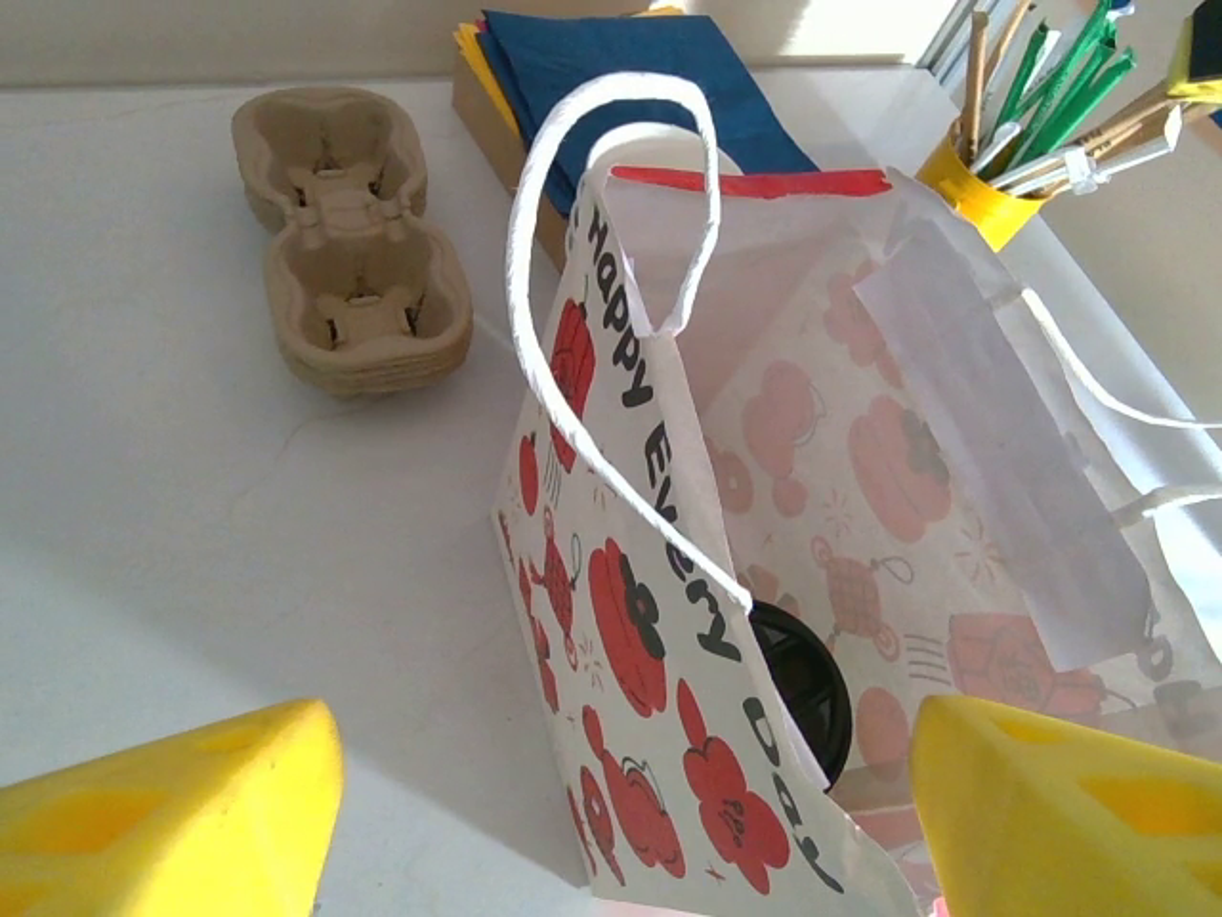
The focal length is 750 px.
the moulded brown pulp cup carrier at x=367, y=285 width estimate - 9.0 centimetres.
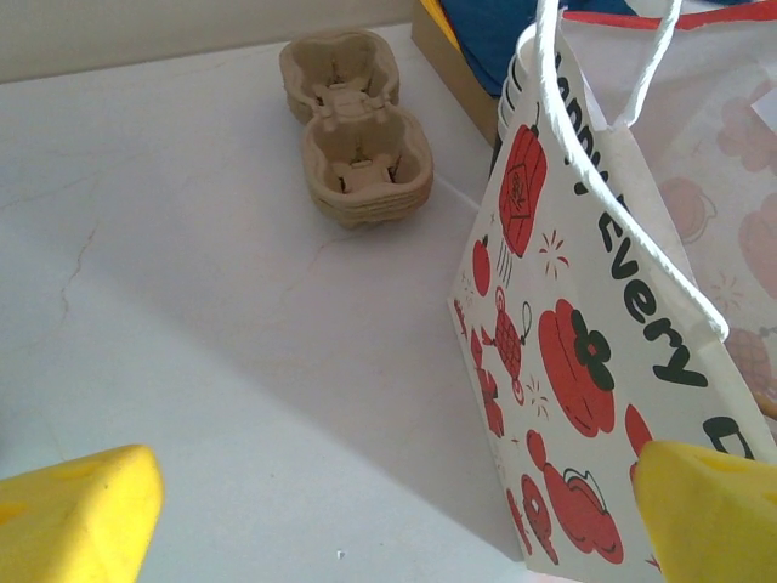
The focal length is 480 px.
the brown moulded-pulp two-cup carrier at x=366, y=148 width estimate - 9.6 centimetres.
